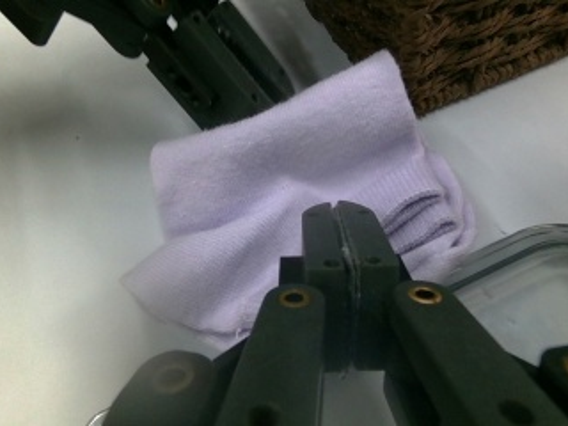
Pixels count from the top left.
Range to the spot at pixel <235, 54>? I'd say 4.9 in.
Quick sanity check: the spot at pixel <405, 242> more than 1.8 in out from the camera? Return a boolean. True
Tell me the distance from the camera to the spot at pixel <423, 119>. The spot at pixel <423, 119> sits about 6.0 in away.
Would you say the spot at pixel <148, 48> or the spot at pixel <105, 48> is farther from the camera? That's the spot at pixel <105, 48>.
Estimate the distance from the camera to the spot at pixel <71, 142>. Its depth is about 7.1 in.
